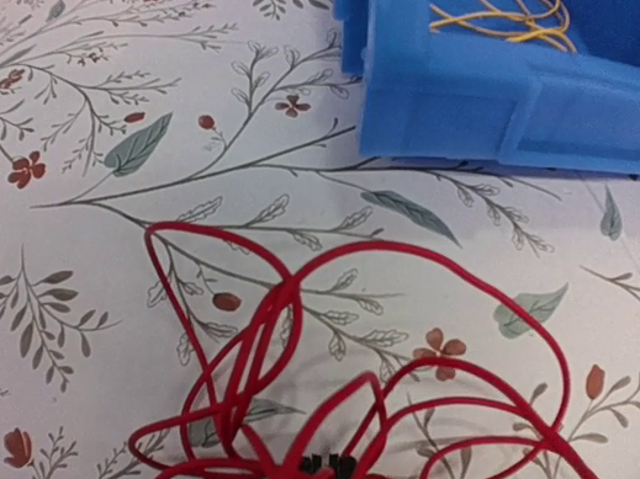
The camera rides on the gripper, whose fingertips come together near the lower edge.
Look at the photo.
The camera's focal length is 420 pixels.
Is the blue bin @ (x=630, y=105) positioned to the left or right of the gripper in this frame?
From what I can see, right.
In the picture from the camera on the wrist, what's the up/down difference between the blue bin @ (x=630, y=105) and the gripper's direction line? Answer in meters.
Around 0.087 meters up, I think.
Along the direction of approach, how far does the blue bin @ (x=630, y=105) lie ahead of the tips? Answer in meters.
0.039 meters forward.
